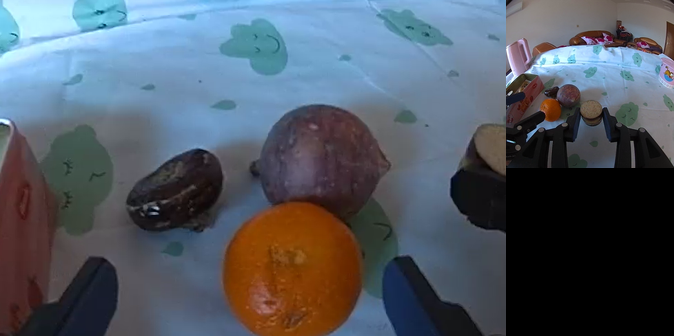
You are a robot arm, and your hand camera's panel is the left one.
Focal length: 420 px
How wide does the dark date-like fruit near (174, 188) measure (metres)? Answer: 0.038 metres.
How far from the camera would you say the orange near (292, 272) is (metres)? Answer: 0.111 metres.
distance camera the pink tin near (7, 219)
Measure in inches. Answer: 5.1 inches.
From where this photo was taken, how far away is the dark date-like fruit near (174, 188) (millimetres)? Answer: 156 millimetres.
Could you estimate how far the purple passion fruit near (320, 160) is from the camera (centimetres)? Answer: 14.7 centimetres.
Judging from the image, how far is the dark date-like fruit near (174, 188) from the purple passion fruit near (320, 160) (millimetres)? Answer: 55 millimetres.
